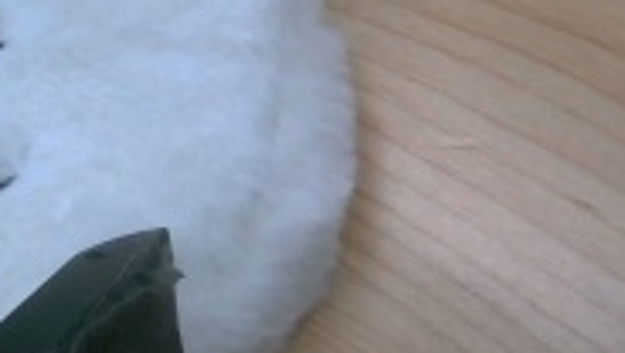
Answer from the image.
viewer distance to the surface at (259,195): 12 centimeters
the surface at (86,171) observed depth: 13 centimeters
camera-to-surface at (467,1) distance: 15 centimeters
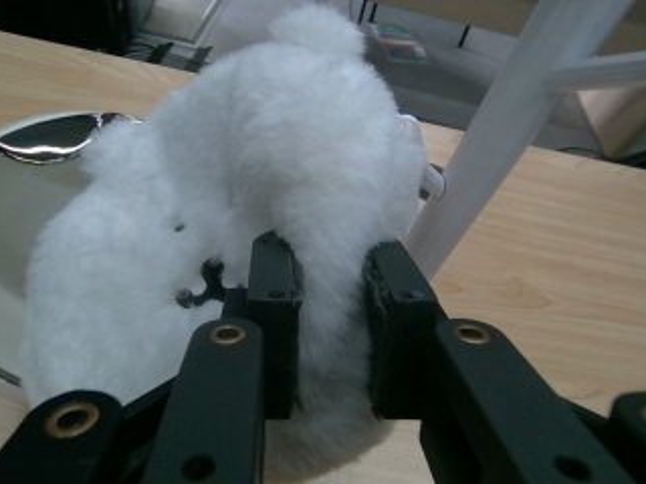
viewer distance to the surface at (112,374): 11 centimeters
the surface at (299,196) observed depth: 9 centimeters
camera-to-surface at (204,271) distance: 13 centimeters
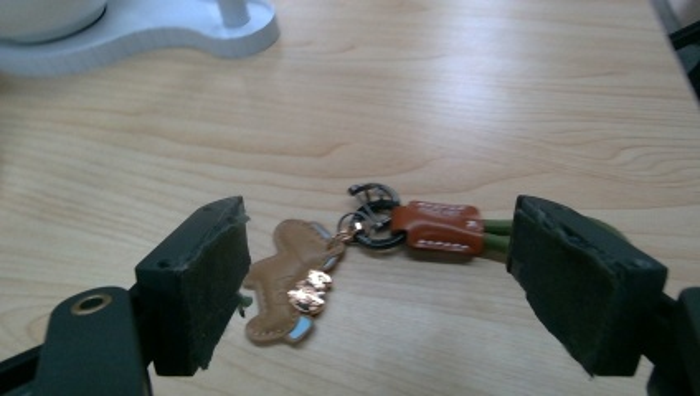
viewer distance to the surface at (560,58): 24 centimeters
the surface at (614,368) observed depth: 7 centimeters
camera-to-surface at (202,162) distance: 20 centimeters
